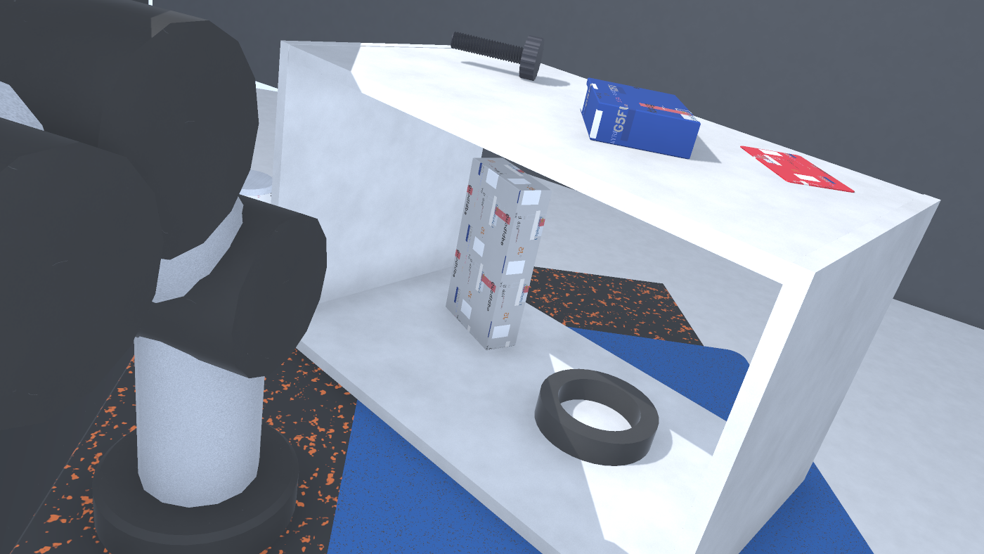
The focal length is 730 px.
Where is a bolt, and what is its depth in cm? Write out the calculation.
Location: (505, 51)
Opposite edges: (451, 37), (540, 60)
Size in the image = √((540 − 451)² + (60 − 37)²) = 92 px
Real size ≈ 8.7 cm
Depth = focal length × real size ÷ size in the image = 730 × 8.7 ÷ 92 = 69.0 cm
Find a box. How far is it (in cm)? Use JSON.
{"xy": [496, 250], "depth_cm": 70.9}
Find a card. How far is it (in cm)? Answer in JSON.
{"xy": [795, 169], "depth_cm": 54.6}
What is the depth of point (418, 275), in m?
0.86
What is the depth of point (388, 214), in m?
0.78
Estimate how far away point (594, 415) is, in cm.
67.6
